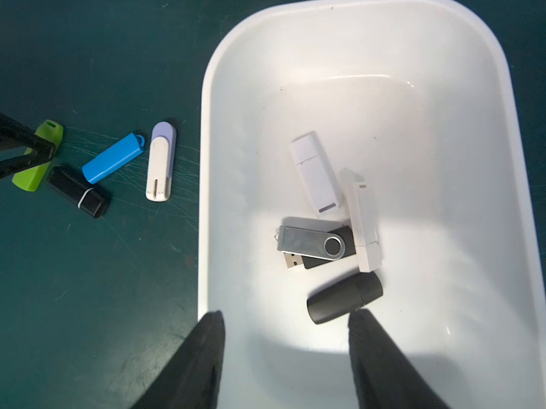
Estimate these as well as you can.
1. What's the z-distance of the spot at pixel (75, 351) from the camera? A rough figure will do.
Its depth is about 224 millimeters.
2. Report the depth value at the spot at pixel (309, 229). A rough figure will do.
Maybe 204 millimeters.
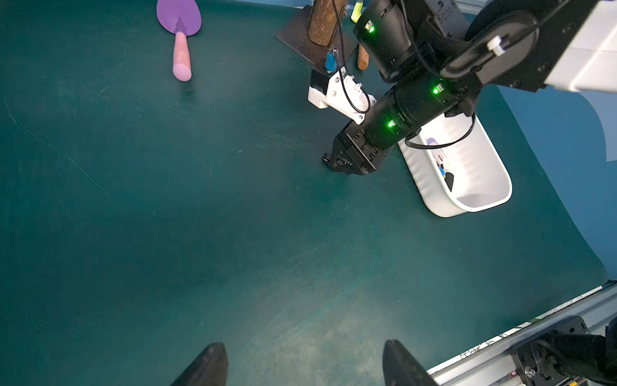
3. What's the z-distance of the spot at pixel (226, 113) from the camera? A rough figure will do.
Its depth is about 377 millimeters.
4. Report the depth value at the spot at pixel (50, 108). A rough figure will do.
Maybe 310 millimeters.
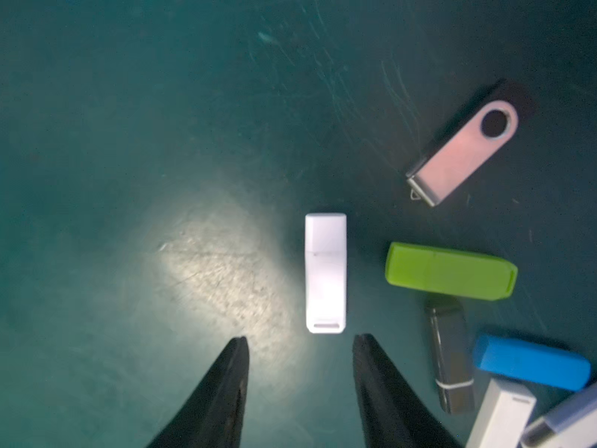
5. What's the z-distance of the spot at pixel (239, 198) from the camera? A rough figure will do.
Its depth is about 121 millimeters.
6. Report the depth value at the spot at pixel (559, 354). A rough figure will do.
Maybe 126 millimeters.
